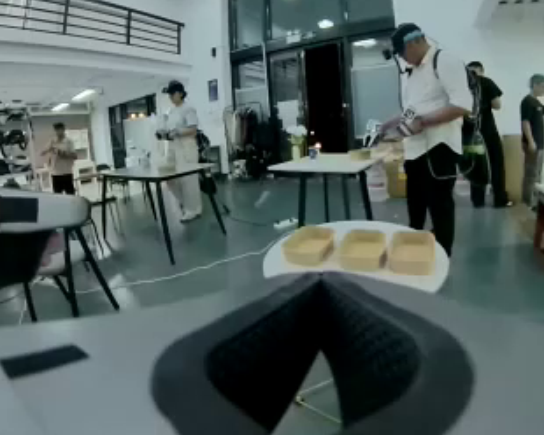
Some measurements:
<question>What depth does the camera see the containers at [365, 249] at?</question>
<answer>0.73 m</answer>
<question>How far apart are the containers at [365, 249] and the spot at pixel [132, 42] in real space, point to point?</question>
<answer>5.79 m</answer>
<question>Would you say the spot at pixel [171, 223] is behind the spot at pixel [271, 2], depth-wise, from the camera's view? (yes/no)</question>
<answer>No</answer>
